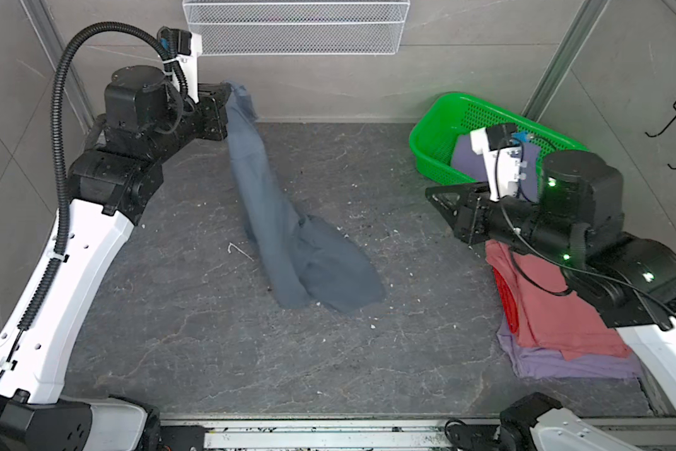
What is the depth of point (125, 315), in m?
0.91
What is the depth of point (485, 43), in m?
1.07
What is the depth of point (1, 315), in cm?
90.2
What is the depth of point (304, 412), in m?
0.80
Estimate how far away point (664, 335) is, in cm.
40.3
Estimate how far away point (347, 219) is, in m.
1.04
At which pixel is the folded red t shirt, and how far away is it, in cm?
(504, 287), 88.8 cm
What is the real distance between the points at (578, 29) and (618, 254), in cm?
77.6
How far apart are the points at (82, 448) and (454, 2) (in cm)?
101.3
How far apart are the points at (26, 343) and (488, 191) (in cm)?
50.6
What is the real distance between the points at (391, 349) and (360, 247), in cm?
21.4
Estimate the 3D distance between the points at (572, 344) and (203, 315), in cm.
67.2
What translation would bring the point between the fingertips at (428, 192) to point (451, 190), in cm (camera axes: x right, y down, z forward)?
1.3, -0.6, -5.4
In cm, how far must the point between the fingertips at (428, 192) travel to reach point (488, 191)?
10.8
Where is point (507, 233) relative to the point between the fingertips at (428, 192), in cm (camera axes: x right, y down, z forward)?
5.7, 4.0, -11.6
